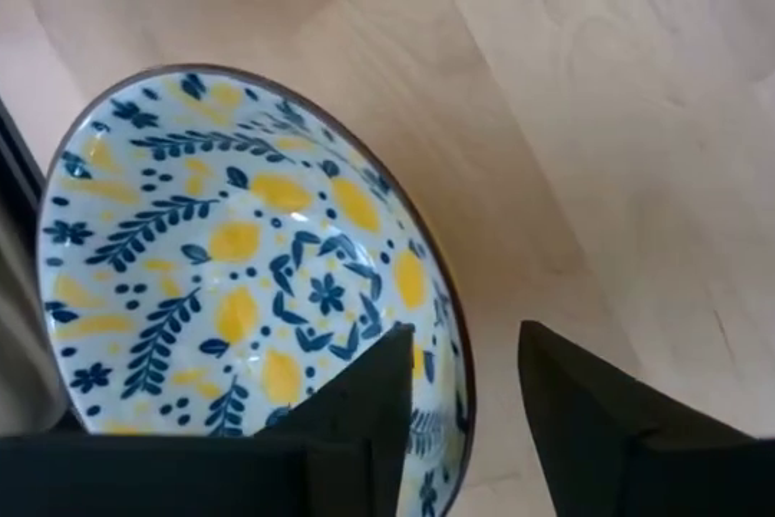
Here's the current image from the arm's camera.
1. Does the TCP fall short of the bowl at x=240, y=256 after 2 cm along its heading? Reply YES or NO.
YES
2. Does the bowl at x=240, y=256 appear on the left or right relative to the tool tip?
left
